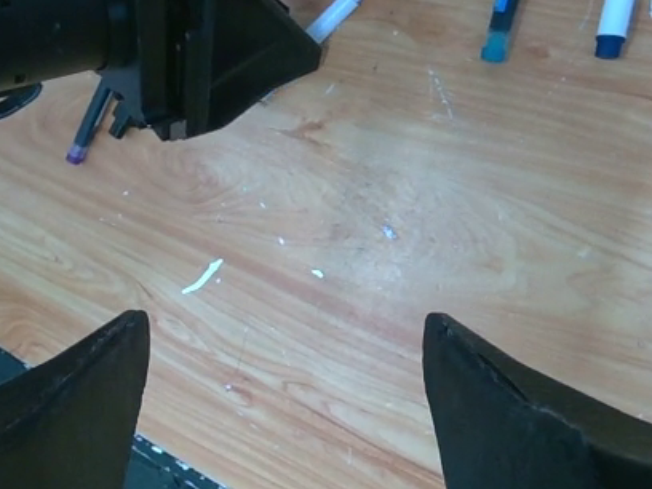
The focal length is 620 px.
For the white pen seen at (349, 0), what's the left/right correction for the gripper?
Roughly 1.4 inches right.
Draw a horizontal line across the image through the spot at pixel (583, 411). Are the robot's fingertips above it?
Yes.
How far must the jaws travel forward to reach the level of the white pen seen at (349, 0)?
Approximately 7.7 inches.
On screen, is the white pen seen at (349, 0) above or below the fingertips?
The white pen seen at (349, 0) appears above the fingertips in the photo.
